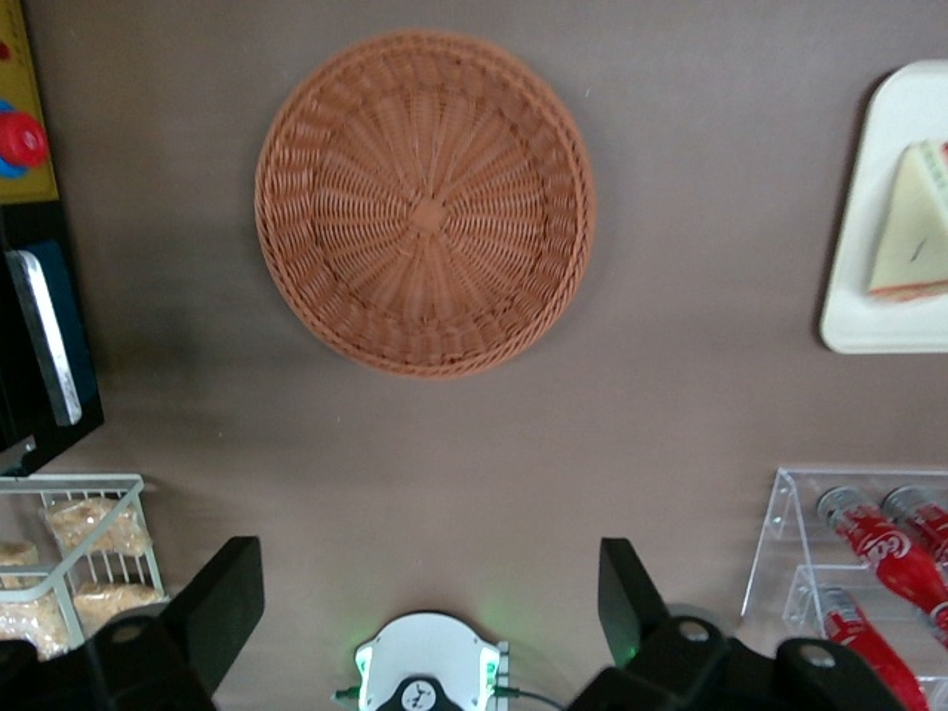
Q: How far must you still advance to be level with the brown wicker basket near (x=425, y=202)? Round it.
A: 40 cm
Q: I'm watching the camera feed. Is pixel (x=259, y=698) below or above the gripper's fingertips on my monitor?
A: below
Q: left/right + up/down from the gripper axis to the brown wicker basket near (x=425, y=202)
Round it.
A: 3 cm to the left, 14 cm up
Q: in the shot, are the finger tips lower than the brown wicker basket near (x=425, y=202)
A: yes
